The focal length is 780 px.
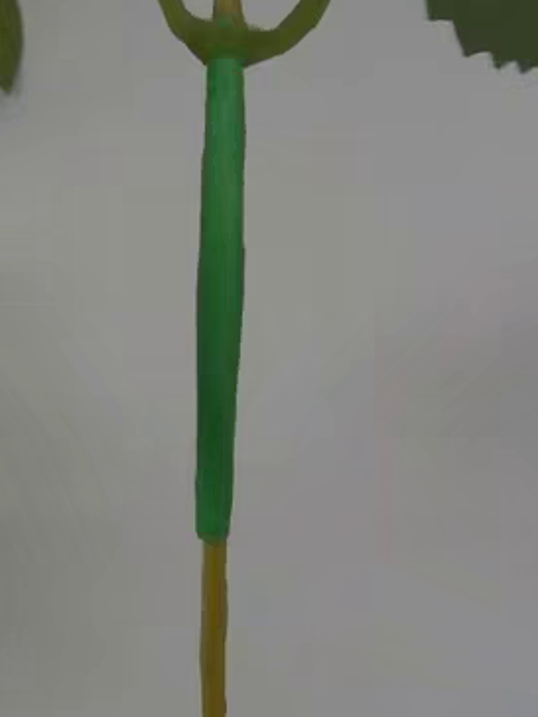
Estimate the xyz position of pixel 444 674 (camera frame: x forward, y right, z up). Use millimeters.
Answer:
(382, 88, -159)

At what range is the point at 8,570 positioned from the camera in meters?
0.396

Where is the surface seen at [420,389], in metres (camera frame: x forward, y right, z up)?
(0.374, 0.071, -0.015)

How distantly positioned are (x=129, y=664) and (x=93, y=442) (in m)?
0.122

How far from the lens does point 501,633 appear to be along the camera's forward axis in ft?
1.242

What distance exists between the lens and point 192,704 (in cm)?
39.3

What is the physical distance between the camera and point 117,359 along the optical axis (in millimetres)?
384

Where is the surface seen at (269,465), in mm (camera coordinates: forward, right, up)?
(382, 0, -54)

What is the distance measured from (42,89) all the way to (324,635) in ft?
0.993

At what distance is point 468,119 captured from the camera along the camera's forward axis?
36.5 centimetres

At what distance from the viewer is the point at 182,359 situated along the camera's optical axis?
382mm

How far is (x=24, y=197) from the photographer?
1.253 feet

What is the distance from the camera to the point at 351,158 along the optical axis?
14.56 inches

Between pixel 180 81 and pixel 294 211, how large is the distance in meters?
0.081

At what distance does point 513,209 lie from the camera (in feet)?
1.202

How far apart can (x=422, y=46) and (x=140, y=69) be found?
5.05 inches

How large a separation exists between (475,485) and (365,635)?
9.3cm

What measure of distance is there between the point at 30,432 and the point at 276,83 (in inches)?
8.14
